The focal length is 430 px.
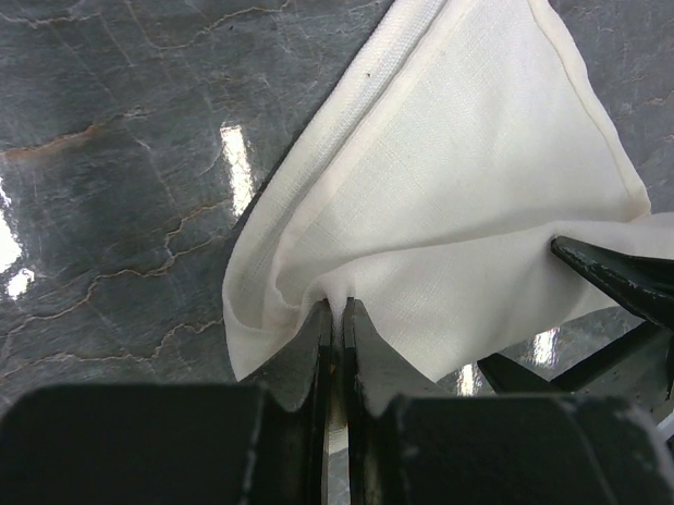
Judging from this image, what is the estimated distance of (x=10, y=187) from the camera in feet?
0.347

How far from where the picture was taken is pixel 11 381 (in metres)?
0.117

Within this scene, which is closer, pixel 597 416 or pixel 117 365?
pixel 597 416

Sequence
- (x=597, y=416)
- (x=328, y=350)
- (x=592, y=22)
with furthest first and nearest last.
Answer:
(x=592, y=22), (x=328, y=350), (x=597, y=416)

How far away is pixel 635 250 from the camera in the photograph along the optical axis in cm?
21.4

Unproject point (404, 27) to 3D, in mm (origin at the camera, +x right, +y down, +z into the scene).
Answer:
(24, -79, 149)

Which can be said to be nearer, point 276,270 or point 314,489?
point 314,489

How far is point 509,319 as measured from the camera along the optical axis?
0.191m

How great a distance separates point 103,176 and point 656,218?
29.0cm

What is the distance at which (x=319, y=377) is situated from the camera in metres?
0.085

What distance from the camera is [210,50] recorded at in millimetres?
120

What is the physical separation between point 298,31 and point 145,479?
131mm

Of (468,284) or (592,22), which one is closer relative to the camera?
(468,284)

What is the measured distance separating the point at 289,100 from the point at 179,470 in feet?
0.403

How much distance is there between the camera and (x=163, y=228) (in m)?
0.127

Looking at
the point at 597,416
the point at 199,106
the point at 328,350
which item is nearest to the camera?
the point at 597,416

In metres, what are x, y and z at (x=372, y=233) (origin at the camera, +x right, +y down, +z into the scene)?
(0.014, -0.007, 0.165)

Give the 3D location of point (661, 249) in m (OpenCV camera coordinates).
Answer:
(0.174, -0.002, 0.224)

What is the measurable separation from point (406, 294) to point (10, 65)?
13.6 centimetres

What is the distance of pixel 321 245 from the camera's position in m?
0.155

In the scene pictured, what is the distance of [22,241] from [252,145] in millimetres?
67

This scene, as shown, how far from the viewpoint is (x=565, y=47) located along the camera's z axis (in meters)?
0.189
